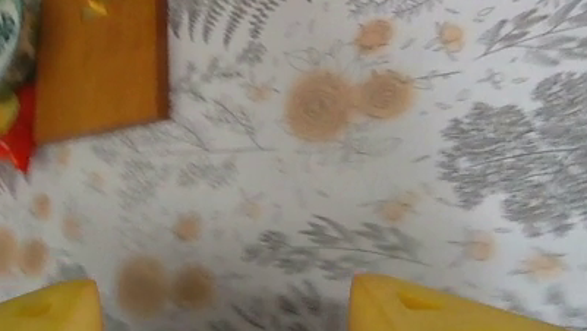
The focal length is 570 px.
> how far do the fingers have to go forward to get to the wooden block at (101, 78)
0.328 m
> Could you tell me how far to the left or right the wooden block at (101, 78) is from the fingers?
0.087 m left
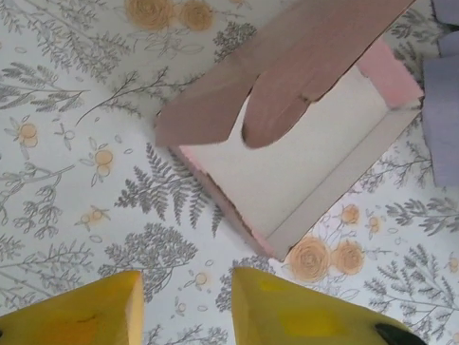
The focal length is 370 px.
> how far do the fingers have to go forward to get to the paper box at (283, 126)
0.051 m
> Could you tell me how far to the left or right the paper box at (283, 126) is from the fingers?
0.034 m right
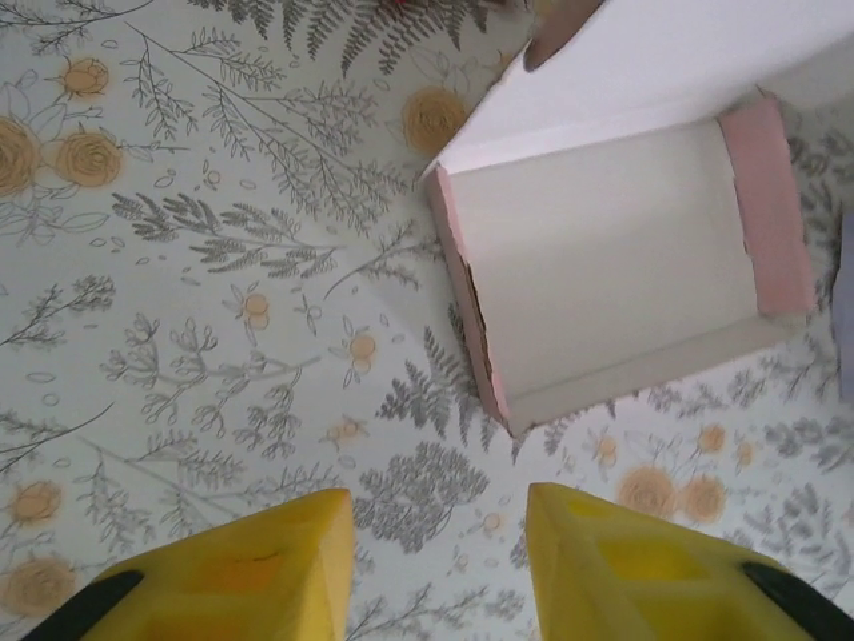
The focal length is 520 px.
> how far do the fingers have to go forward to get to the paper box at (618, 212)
0.240 m
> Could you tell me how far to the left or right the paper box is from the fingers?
0.110 m right
